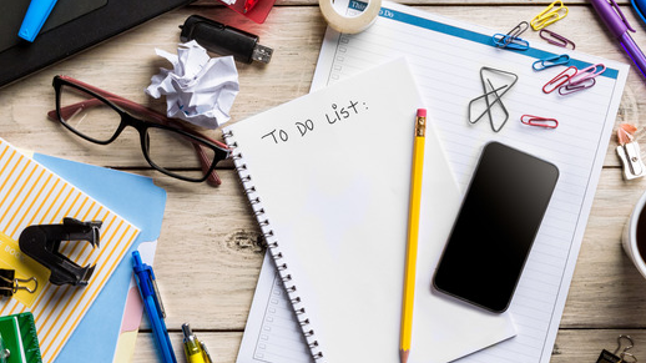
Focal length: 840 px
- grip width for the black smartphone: 5.9 cm.
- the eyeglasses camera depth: 61.3 cm.
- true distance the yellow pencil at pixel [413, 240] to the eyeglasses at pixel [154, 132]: 20.5 cm.
